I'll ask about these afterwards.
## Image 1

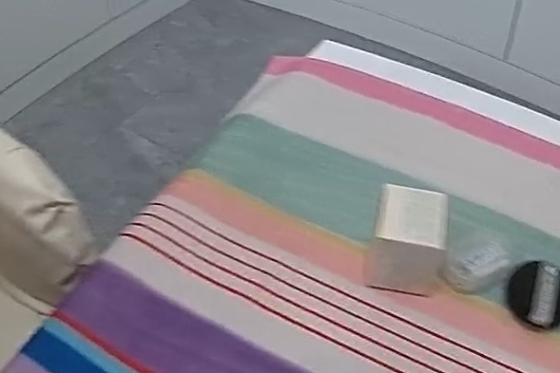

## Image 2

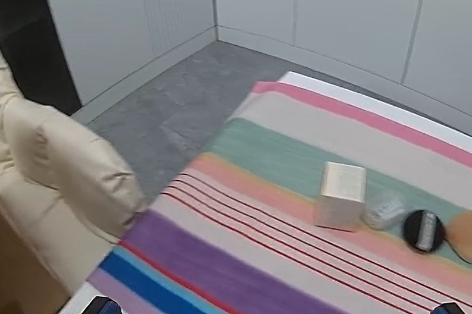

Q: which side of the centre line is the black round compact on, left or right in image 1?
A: right
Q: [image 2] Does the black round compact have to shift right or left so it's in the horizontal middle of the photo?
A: left
